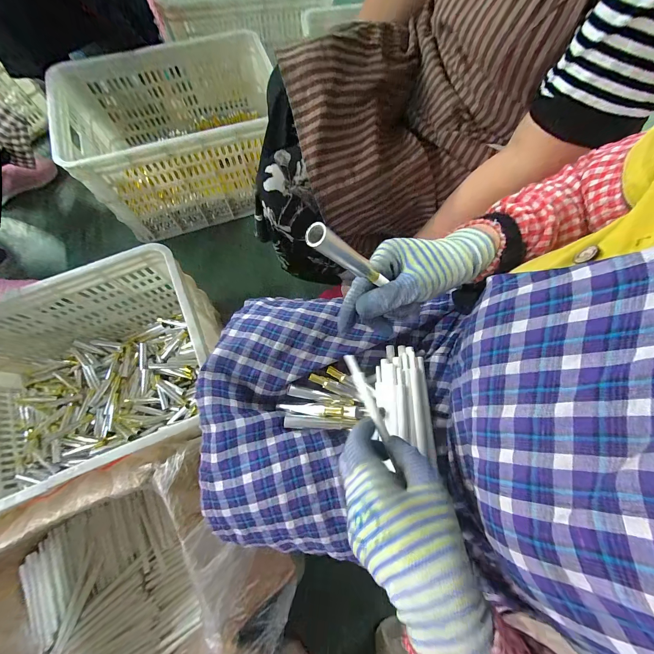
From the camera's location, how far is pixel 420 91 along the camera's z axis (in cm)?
47.6

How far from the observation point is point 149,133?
0.86 meters

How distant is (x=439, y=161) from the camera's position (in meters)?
0.48

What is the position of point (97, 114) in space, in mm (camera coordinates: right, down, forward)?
(-633, -588, 772)

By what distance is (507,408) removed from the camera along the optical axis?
0.20 metres

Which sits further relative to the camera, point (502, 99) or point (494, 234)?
point (502, 99)

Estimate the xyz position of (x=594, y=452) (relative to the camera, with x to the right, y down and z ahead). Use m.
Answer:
(0.150, 0.071, 0.157)

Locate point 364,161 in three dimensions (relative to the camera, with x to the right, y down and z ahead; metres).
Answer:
(0.057, -0.254, 0.430)

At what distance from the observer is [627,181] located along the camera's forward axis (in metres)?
0.23

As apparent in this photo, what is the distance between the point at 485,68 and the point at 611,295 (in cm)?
42.2

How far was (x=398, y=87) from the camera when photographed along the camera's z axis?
0.46 m

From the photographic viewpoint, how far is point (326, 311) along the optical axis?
0.37m

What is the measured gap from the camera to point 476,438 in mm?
216

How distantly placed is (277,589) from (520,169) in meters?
0.68

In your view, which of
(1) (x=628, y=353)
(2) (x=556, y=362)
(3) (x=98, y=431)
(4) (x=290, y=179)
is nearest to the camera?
(1) (x=628, y=353)

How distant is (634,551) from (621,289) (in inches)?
5.28

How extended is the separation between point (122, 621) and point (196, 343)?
1.800 feet

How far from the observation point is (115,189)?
0.67 meters

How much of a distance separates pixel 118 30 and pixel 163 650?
1331 mm

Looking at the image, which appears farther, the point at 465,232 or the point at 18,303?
the point at 18,303

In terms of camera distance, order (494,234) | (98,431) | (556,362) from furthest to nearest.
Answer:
(98,431) > (494,234) > (556,362)

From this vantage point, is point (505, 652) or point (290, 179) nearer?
point (505, 652)

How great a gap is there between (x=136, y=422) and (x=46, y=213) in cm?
77.3
